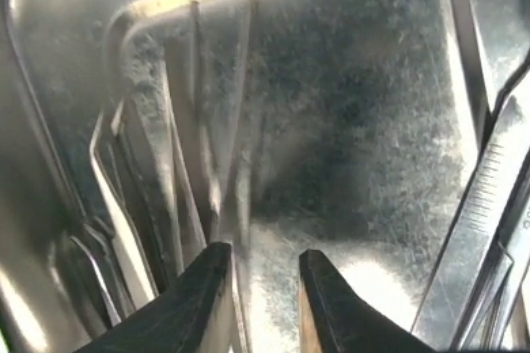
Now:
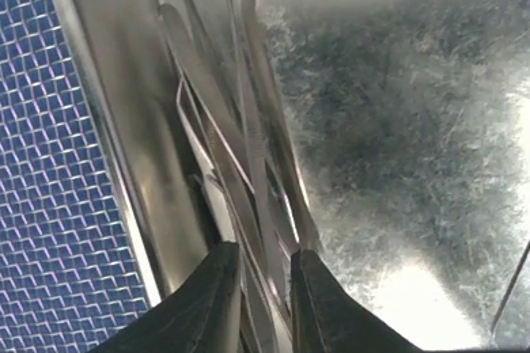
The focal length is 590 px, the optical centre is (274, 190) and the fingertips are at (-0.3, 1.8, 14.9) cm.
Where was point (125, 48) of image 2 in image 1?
out of view
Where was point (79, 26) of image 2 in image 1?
out of view
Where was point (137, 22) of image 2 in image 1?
out of view
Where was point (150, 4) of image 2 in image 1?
[4, 59]
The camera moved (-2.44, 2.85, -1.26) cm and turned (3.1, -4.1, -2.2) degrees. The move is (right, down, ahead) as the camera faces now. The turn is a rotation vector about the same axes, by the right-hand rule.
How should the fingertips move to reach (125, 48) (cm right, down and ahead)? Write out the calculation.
In image 1: out of view, so can't triangulate
Estimated depth: about 16.5 cm
Right of the camera = (x - centre x) * depth / focal length = (125 - 274) * 16.5 / 590 = -4.2 cm
Down from the camera = (y - centre y) * depth / focal length = (48 - 190) * 16.5 / 590 = -4.0 cm
Offset = (right, down, depth) - fingertips = (-4.2, -4.0, 16.5) - (-0.3, 1.8, 14.9) = (-3.9, -5.8, 1.6) cm
Would the fingertips close on that exact spot? no
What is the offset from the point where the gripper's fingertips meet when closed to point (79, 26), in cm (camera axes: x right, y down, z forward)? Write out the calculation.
In image 1: out of view, so can't triangulate
Estimated depth: about 15.1 cm
Right of the camera = (x - centre x) * depth / focal length = (79 - 274) * 15.1 / 590 = -5.0 cm
Down from the camera = (y - centre y) * depth / focal length = (26 - 190) * 15.1 / 590 = -4.2 cm
Offset = (right, down, depth) - fingertips = (-5.0, -4.2, 15.1) - (-0.3, 1.8, 14.9) = (-4.7, -6.0, 0.2) cm
Would the fingertips close on that exact spot? no
